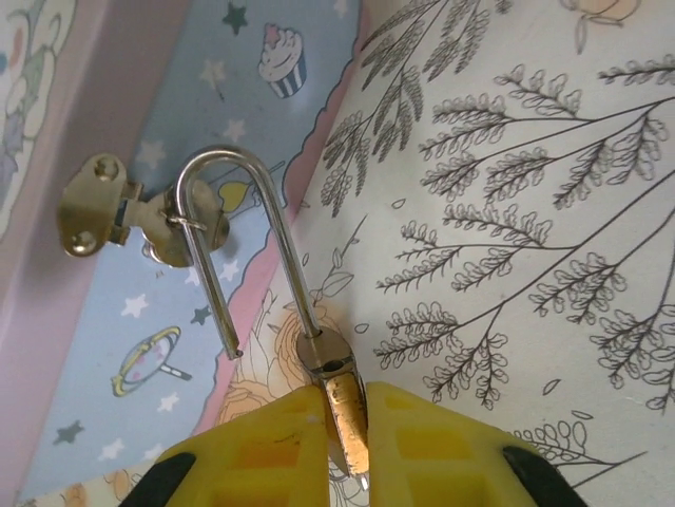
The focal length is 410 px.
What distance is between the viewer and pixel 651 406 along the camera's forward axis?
83 millimetres

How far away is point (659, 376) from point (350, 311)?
75 mm

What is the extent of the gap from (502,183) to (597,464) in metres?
0.07

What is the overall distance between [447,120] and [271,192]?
54mm

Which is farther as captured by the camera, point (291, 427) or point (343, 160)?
point (343, 160)

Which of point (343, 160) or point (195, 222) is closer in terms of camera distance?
point (195, 222)

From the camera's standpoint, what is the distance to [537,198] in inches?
3.92

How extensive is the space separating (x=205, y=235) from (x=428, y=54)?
8.2 cm

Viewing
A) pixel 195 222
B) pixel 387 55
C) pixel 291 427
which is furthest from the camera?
pixel 387 55

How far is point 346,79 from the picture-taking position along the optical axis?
0.13 meters

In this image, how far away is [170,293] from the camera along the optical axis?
0.11 meters

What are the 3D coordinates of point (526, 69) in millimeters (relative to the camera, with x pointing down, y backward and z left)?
(-47, -104, -48)

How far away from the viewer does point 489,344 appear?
10.1cm

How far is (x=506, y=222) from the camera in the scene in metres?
0.10

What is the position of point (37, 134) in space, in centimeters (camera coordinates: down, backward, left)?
(-2.3, -7.9, 5.9)

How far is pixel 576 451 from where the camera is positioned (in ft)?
0.29

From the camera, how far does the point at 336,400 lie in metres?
0.09

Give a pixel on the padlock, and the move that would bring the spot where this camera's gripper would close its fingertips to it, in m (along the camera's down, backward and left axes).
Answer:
[340, 389], offset (-0.004, 0.003, 0.002)
